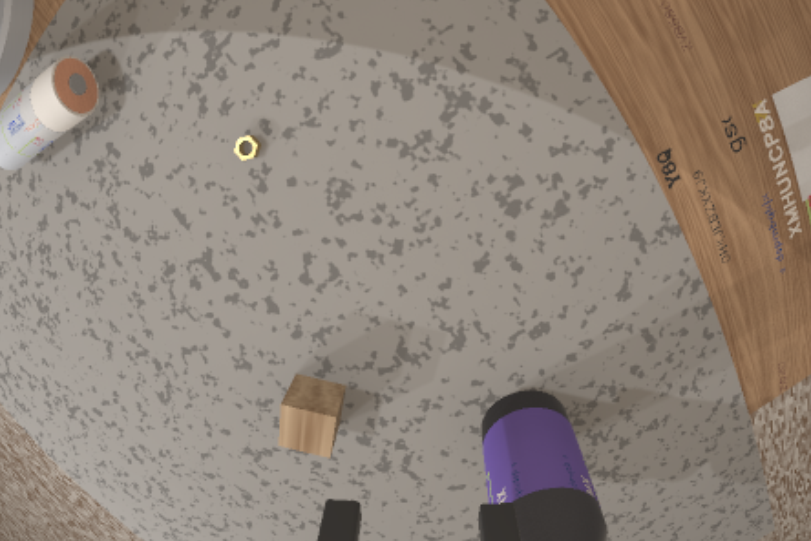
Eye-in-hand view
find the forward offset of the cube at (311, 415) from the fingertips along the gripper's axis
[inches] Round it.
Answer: Looks like 3 inches.
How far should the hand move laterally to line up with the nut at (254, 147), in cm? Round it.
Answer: Looks like 7 centimetres left.
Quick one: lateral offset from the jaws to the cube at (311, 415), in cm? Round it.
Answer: Roughly 5 centimetres left.
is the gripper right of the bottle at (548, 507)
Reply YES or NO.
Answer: NO
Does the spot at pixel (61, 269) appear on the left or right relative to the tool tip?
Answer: Hmm, left.
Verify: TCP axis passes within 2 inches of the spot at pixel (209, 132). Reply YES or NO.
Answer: NO
